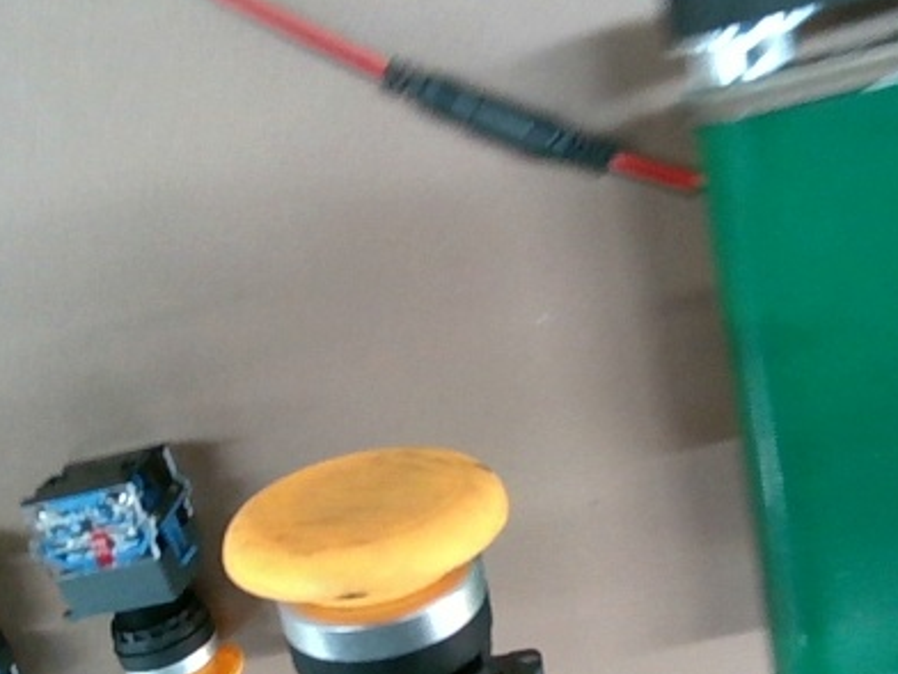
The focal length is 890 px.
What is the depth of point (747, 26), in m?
0.161
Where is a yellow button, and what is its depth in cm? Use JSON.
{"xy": [360, 530], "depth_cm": 12.2}
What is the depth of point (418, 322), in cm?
25.0
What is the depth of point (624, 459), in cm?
27.0
